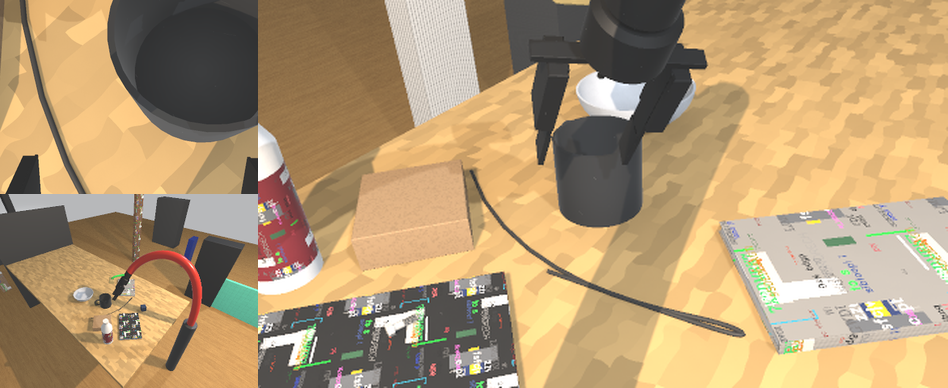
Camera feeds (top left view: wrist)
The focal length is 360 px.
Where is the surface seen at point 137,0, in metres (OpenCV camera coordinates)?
(0.004, -0.047, 0.176)

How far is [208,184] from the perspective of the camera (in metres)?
0.21

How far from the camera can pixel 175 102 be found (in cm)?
21.7

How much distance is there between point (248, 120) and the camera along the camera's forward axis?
0.14 meters

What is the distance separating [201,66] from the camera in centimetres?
21.8

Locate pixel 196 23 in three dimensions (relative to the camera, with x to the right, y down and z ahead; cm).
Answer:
(4.2, -4.6, 22.4)

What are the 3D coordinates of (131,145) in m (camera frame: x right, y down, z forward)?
(0.001, 0.030, 0.220)

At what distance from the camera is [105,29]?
235mm

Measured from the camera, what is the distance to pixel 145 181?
215 millimetres

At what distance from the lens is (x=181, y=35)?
0.22 meters

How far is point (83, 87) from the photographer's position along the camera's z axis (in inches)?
9.08

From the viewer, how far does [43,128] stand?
0.753ft
